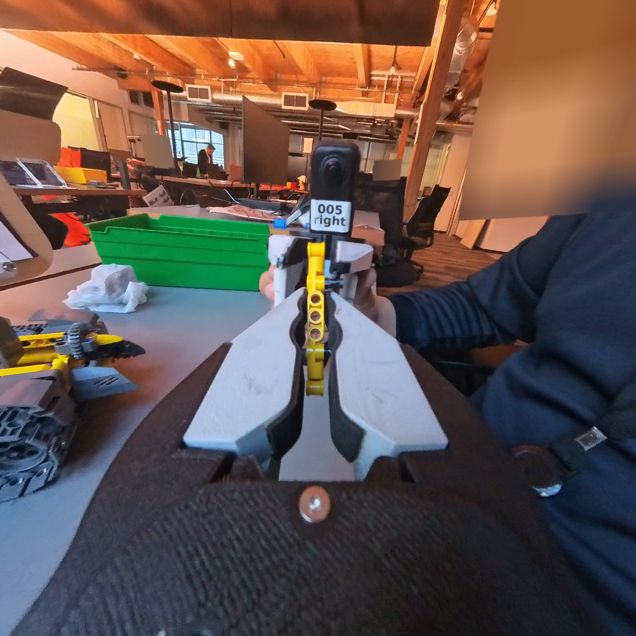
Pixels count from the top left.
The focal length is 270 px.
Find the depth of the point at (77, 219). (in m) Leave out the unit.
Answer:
2.645
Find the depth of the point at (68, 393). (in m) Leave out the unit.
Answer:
0.183
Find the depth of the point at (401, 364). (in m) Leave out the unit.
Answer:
0.086
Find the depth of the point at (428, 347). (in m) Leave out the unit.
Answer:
0.368
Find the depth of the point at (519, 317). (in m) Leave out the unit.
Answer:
0.328
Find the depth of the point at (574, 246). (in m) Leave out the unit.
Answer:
0.243
